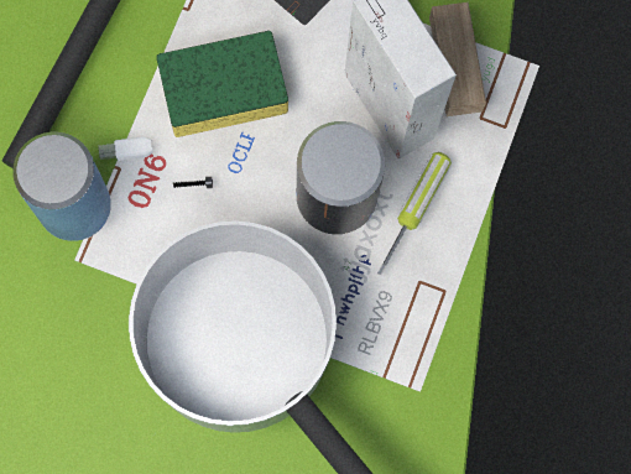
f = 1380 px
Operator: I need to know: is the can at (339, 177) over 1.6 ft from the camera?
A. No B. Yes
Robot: B
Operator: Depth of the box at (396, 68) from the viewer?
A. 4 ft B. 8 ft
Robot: A
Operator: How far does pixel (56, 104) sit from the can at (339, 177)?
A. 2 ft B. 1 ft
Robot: B
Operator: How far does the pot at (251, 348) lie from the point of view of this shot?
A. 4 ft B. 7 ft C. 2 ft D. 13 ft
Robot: A
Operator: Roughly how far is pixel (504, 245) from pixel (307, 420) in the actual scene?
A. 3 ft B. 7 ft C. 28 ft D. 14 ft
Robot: A
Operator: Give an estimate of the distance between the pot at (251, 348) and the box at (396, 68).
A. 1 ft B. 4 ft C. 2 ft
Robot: A
